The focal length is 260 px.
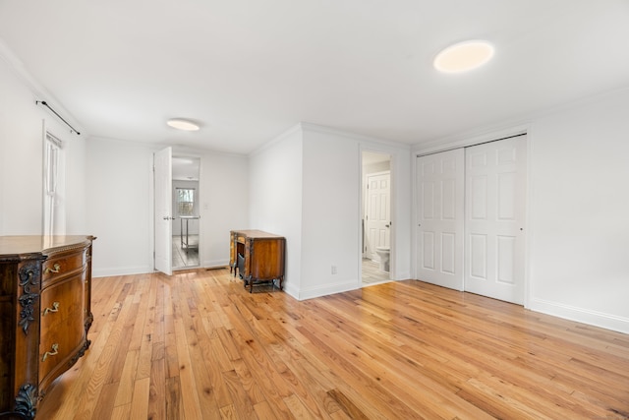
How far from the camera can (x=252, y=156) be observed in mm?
5301

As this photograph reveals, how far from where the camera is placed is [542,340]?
7.54ft

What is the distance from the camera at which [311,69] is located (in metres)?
2.11

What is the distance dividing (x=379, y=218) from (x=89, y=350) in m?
5.01

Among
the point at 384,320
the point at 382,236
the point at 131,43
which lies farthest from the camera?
the point at 382,236

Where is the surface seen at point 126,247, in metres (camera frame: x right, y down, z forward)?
(-3.22, 0.64, 4.46)

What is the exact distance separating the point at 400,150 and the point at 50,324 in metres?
4.46

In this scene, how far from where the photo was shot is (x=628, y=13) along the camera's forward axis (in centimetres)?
149

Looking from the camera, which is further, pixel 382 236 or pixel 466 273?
pixel 382 236

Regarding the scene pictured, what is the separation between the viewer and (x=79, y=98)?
2.74 metres

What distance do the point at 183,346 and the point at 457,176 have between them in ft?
13.1

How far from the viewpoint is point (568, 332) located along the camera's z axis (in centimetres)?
245

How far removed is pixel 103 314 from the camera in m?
2.78

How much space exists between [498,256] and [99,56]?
4635mm

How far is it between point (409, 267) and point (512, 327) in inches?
77.3

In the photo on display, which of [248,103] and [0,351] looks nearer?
[0,351]

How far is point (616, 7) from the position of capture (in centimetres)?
144

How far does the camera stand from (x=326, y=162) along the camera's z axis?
11.8 feet

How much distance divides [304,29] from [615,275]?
3.53 m

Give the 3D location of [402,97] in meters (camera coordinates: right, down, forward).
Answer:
(0.89, -1.13, 2.63)

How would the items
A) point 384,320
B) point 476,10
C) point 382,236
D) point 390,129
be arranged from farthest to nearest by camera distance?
point 382,236 → point 390,129 → point 384,320 → point 476,10

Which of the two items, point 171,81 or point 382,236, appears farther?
point 382,236

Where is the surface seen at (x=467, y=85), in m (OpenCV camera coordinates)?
(1.37, -1.12, 2.34)
